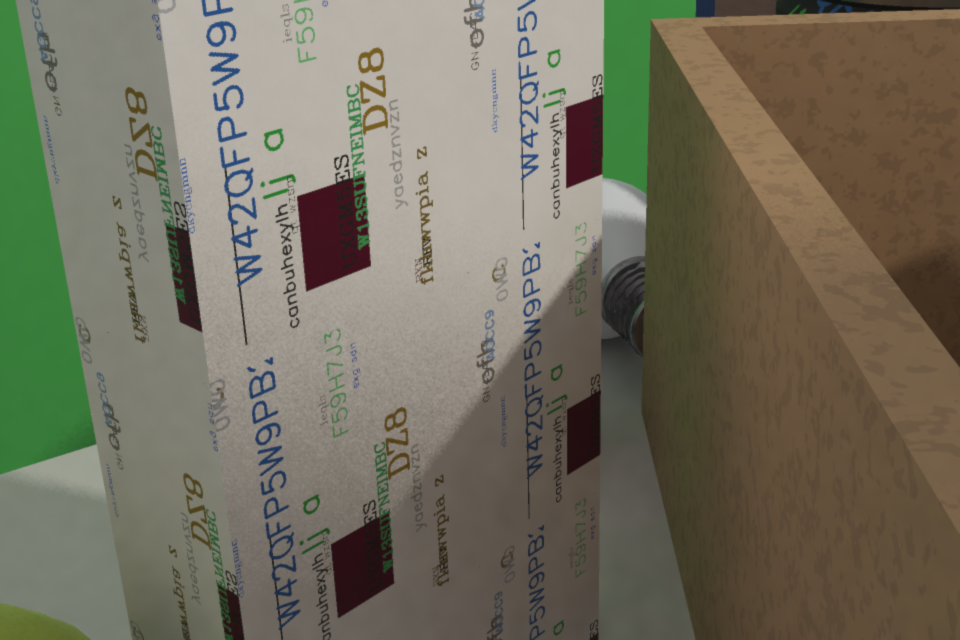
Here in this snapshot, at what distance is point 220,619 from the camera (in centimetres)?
21.0

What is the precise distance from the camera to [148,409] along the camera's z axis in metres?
0.203

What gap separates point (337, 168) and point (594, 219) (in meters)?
0.068

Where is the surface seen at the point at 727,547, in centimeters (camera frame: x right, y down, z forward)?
(4.8, 4.4, 24.7)

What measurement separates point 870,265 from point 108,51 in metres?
0.111

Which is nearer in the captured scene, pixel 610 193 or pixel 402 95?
pixel 402 95

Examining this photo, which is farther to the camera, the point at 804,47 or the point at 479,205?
the point at 804,47

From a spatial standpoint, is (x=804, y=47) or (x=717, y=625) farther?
(x=804, y=47)

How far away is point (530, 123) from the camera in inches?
8.79

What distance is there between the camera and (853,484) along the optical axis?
6.18 inches

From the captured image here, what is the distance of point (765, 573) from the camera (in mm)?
212

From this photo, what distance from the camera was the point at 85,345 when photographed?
0.211 m

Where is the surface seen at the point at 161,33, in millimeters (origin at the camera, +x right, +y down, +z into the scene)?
(-41, -37, 165)

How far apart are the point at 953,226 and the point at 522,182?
0.177m

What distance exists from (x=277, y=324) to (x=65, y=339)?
0.502m

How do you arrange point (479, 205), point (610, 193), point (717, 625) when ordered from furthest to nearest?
point (610, 193)
point (717, 625)
point (479, 205)

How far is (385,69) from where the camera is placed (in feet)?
0.640

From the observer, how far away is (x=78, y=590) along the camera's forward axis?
0.317 meters

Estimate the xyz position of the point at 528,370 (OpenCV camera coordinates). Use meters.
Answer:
(0.009, 0.010, 0.242)

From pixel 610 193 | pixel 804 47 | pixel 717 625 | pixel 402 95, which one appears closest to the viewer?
pixel 402 95

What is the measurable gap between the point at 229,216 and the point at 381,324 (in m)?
0.038

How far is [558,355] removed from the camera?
0.814 feet

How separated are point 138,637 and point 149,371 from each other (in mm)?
65
